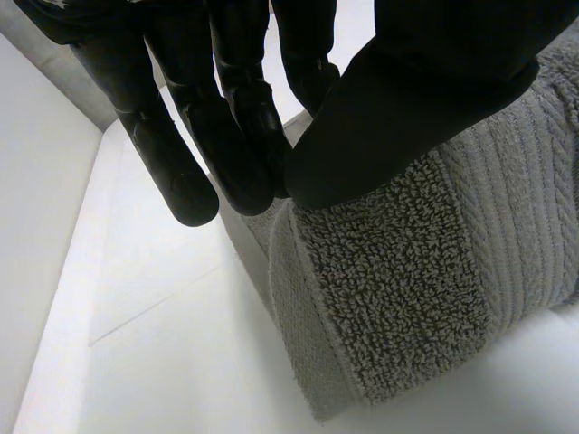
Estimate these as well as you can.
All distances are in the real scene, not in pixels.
Prompt: For the log: distance between the point at (248,417) and the point at (192,349)?
Response: The distance is about 63 millimetres.

Prompt: What distance separates the point at (91,323) from the camera?
Response: 309 millimetres, roughly.

Prompt: What is the true 3D distance from the point at (7,248) to the point at (91,323)?
Response: 137 millimetres or so.

Prompt: how far away is the point at (7,248) from the camera in this shot
Response: I'd say 356 millimetres.

